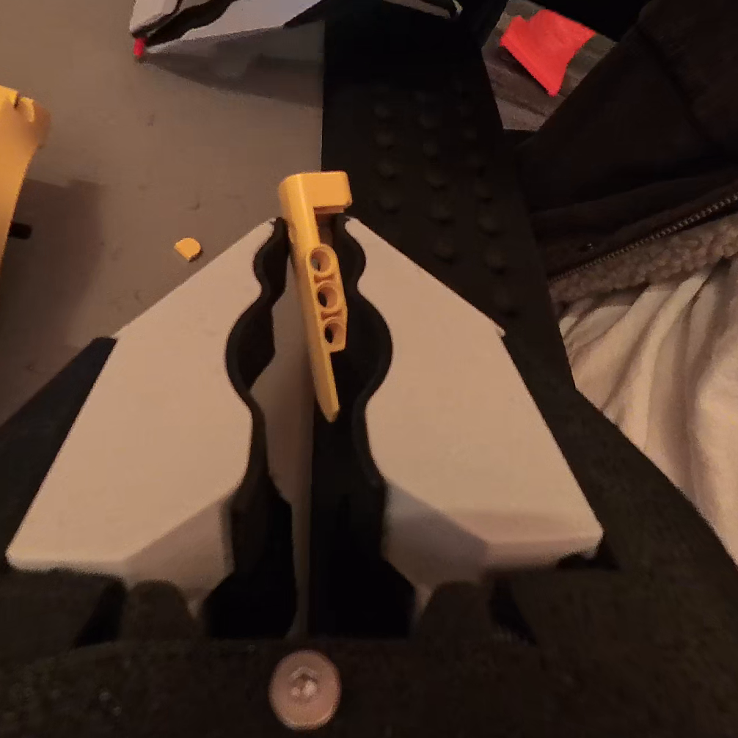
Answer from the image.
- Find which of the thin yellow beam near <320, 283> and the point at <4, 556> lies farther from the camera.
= thin yellow beam near <320, 283>
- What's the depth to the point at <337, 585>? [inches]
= 6.8
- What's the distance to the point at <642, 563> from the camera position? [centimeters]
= 7.0
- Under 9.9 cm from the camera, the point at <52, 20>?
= no
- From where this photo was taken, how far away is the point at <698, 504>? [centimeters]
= 22.4
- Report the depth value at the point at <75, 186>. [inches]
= 8.0
